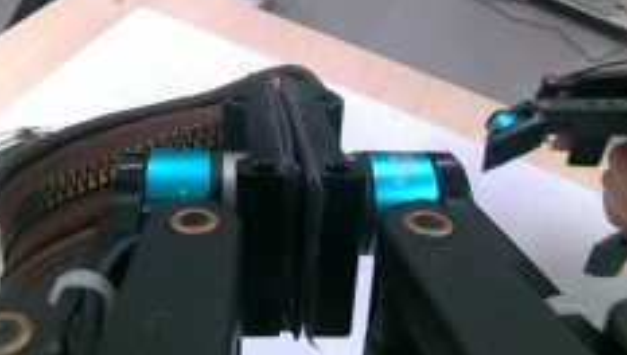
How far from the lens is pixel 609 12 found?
256.5 centimetres

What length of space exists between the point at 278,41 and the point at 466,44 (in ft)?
5.581

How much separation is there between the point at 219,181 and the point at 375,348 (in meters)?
0.032

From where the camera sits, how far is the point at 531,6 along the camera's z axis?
258.4 centimetres

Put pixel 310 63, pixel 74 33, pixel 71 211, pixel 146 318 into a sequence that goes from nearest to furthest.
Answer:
pixel 146 318 → pixel 71 211 → pixel 74 33 → pixel 310 63

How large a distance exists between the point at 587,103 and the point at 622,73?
25 mm

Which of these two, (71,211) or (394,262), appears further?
(71,211)

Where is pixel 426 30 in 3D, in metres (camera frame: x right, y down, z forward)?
(0.389, -0.518, 2.095)

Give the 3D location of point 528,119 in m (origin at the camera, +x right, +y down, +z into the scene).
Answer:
(0.117, -0.033, 0.342)

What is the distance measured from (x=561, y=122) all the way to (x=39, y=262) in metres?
0.302

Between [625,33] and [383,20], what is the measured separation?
119.5 centimetres

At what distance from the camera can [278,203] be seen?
86 millimetres

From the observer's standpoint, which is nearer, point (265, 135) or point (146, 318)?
point (146, 318)

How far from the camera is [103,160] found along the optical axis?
0.391ft

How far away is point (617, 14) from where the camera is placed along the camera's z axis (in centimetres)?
258.5

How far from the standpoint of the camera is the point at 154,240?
6.9cm

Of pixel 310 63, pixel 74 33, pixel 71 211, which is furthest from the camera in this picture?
pixel 310 63

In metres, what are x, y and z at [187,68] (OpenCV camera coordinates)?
(-0.102, -0.087, 0.455)

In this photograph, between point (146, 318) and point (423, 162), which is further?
point (423, 162)

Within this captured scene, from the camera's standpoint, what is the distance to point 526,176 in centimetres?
49.5

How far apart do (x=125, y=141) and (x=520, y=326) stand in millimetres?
88

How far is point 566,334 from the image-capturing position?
0.198 feet

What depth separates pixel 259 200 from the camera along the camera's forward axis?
86mm
